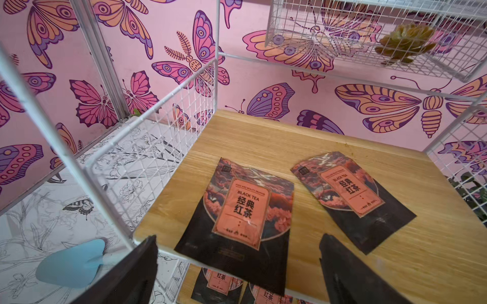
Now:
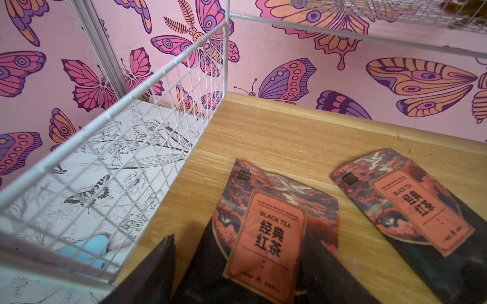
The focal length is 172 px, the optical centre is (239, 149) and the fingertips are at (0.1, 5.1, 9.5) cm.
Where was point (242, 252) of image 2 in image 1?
[225, 217]
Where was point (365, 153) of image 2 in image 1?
[318, 154]
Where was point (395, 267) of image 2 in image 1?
[327, 226]
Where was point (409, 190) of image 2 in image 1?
[344, 178]
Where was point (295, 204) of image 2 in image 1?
[262, 185]
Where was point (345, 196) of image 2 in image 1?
[300, 182]
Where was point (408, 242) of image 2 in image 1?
[337, 209]
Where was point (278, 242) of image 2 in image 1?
[249, 209]
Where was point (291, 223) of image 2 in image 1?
[259, 197]
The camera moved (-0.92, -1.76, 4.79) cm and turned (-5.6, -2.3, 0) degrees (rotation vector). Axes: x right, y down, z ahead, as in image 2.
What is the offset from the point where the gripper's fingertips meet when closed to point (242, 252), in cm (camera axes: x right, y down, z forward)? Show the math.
In image 1: (225, 217)
Lens distortion: small
With the camera's turn undone = (225, 217) rotated by (5.6, 2.3, 0) degrees = (232, 198)
Parallax in y = 198 − 252 = -54 px
Pixels from centre = 198 − 149 = 49 px
Depth = (focal length × move down − pixels from centre × move ahead) / parallax = (172 × (-1.76) − 49 × 4.79) / (-54) = (-302.72 − 234.71) / (-54) = -537.43 / (-54) = 10.0 cm
Right of the camera ≈ 0.2 cm
Down from the camera ≈ 5.6 cm
From the fingertips = (right, down, depth) − fingertips = (0.2, 5.6, 10.0) − (0.1, 5.1, 9.5) = (0.1, 0.5, 0.5) cm
Between the fingers? yes
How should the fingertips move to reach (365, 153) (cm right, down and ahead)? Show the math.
In image 1: (318, 154)
Lens distortion: small
With the camera's turn undone = (318, 154) rotated by (5.6, 2.3, 0) degrees = (327, 137)
Parallax in x = 327 − 365 = -38 px
Pixels from centre = 327 − 239 = 88 px
Depth = (focal length × move right − pixels from centre × move ahead) / parallax = (172 × (-0.92) − 88 × 4.79) / (-38) = (-158.24 − 421.52) / (-38) = -579.76 / (-38) = 15.3 cm
Right of the camera = (x − centre x) × depth / focal length = (365 − 239) × 15.3 / 172 = 11.2 cm
Down from the camera = (y − centre y) × depth / focal length = (153 − 149) × 15.3 / 172 = 0.4 cm
From the fingertips = (right, down, depth) − fingertips = (11.2, 0.4, 15.3) − (0.1, 5.1, 9.5) = (11.1, -4.7, 5.8) cm
Between the fingers? no
